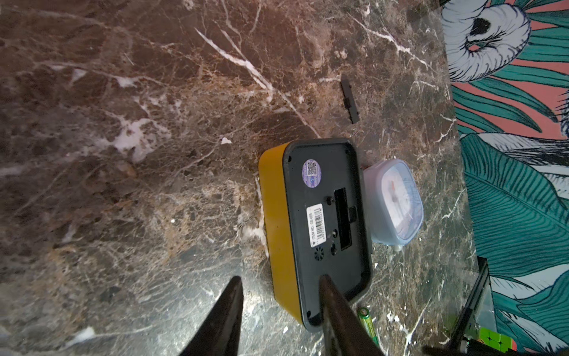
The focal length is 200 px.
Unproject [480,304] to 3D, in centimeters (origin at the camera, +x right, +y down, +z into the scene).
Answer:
(54.3, 33.3, 53.7)

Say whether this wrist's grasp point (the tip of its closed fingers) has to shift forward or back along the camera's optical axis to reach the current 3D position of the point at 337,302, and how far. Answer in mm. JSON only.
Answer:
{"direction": "back", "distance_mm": 20}

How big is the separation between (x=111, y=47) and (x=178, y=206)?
0.107 m

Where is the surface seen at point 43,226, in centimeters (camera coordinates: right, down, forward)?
(-12.9, 2.8, 10.9)

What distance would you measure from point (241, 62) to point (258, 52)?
24 mm

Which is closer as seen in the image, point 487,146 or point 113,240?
point 113,240

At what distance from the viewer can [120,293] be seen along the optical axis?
0.125 meters

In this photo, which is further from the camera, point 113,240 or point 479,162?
point 479,162

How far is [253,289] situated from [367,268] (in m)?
0.118

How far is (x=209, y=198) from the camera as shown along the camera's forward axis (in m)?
0.159

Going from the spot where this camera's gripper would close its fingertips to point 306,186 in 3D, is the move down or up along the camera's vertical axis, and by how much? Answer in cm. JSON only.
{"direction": "up", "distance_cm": 3.9}

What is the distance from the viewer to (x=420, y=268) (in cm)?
36.1

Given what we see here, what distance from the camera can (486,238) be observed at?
60.0cm

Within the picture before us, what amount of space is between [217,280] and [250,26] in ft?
0.706

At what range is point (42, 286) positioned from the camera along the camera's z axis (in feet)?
0.351

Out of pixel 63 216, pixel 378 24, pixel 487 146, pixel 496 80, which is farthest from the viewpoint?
pixel 487 146

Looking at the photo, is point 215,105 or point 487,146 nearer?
point 215,105

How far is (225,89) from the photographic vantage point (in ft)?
0.568

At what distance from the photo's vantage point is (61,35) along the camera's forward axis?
11.7 cm

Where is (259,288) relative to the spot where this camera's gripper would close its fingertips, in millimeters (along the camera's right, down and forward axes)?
(-18, 46, 83)

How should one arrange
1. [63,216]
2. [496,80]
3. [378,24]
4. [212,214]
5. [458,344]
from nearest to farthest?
1. [63,216]
2. [212,214]
3. [378,24]
4. [458,344]
5. [496,80]

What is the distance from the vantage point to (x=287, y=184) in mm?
155

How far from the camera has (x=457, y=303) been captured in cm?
45.9

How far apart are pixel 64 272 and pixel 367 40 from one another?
15.95 inches

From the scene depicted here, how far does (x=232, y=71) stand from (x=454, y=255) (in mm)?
594

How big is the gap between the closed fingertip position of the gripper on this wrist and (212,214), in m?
0.086

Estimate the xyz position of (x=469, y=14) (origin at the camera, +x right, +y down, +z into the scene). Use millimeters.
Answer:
(509, -395, 530)
